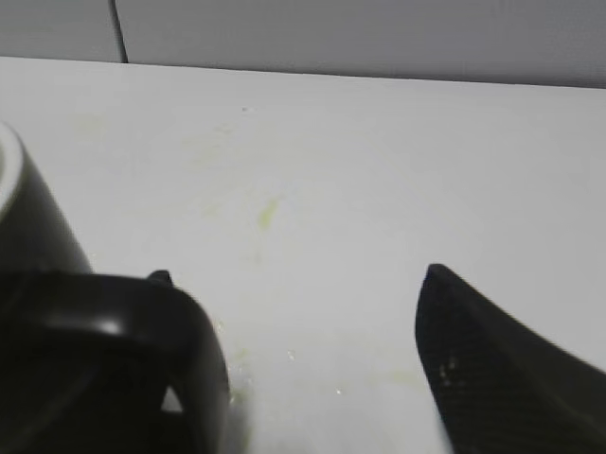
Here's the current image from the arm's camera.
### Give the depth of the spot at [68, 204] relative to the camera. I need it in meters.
Roughly 0.208 meters.

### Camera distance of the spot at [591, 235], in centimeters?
Somewhere near 19.3 centimeters.

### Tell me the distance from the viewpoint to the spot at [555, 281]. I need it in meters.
Close to 0.174 meters.

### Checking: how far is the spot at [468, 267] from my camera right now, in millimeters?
The spot at [468, 267] sits about 179 millimeters away.

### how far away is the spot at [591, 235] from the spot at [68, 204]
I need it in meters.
About 0.224 meters.

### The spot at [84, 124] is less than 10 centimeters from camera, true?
No.

